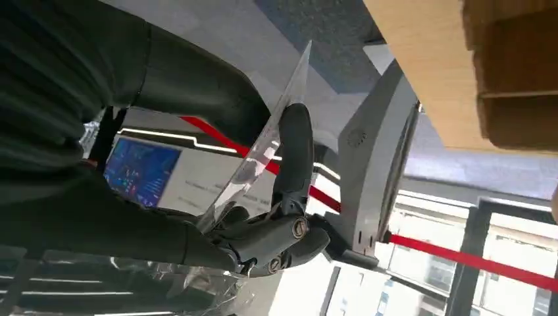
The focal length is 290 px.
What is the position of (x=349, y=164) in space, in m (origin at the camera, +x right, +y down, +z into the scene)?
(0.307, 0.019, 1.257)

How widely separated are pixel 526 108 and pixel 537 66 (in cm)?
2.6

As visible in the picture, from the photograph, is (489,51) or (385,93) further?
(385,93)

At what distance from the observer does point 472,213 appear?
2.950 meters

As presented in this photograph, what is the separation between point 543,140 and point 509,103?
0.028 meters

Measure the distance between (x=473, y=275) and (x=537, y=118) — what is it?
3.309 m

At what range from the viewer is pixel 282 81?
2.165 metres

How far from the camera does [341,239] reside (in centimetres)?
114.2

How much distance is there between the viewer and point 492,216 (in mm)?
2873

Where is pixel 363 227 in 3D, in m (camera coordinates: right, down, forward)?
(0.350, 0.281, 1.184)

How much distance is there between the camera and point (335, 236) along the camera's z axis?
1.162 metres

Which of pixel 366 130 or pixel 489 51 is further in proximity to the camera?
pixel 366 130

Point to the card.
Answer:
(263, 154)

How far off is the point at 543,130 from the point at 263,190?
3.428 metres

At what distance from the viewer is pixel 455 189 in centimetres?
298.8

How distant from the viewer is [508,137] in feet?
0.528

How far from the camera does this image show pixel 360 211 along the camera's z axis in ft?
3.818

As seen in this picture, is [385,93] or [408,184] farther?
[408,184]
